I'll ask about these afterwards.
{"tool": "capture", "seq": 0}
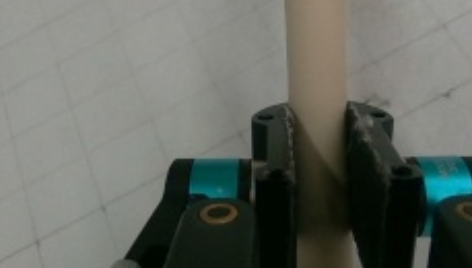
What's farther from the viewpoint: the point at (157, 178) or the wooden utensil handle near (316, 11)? the point at (157, 178)
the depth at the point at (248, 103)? 14.2 centimeters
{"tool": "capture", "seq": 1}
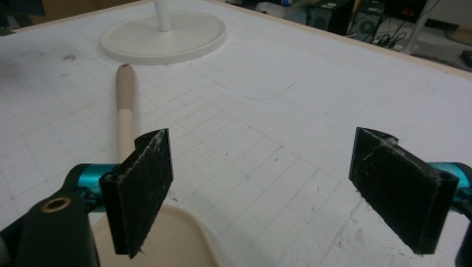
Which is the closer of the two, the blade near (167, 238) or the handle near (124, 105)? the blade
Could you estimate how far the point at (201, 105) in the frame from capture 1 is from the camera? 27.3 centimeters
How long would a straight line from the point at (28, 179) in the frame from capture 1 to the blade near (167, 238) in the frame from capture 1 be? 13.7 centimeters
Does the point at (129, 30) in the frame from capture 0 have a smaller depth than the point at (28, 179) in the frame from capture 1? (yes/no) yes
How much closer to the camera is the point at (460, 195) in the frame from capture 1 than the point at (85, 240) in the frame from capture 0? 7.7 centimeters
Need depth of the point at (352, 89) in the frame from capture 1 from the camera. 29.4 centimeters
